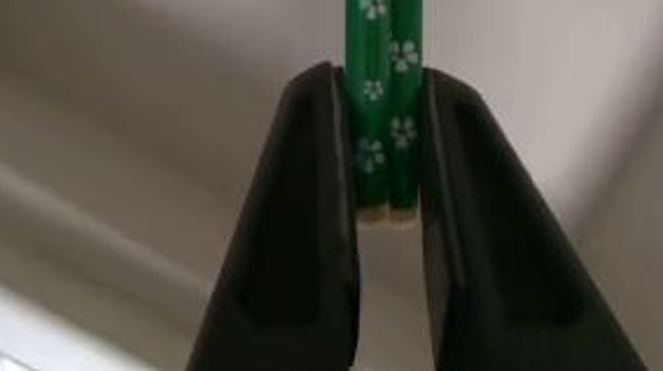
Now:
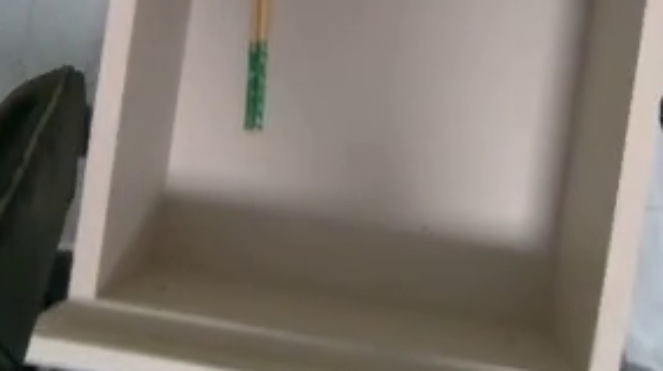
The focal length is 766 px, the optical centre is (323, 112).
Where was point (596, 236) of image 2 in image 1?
out of view
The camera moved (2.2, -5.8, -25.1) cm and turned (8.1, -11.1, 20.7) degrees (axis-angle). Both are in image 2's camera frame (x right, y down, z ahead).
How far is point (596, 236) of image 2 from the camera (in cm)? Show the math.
Same point in image 1: out of view, so can't triangulate
Depth by eye ~ 49.8 cm
